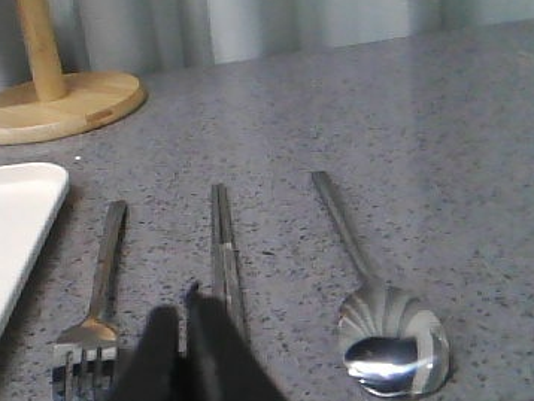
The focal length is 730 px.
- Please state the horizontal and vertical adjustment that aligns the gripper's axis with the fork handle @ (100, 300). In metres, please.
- 0.04 metres left, 0.10 metres down
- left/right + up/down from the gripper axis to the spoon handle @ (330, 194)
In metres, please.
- 0.08 metres right, 0.08 metres down
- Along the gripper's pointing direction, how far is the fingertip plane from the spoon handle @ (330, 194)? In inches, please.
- around 10 inches
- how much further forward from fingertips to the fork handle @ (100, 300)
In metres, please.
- around 0.18 metres
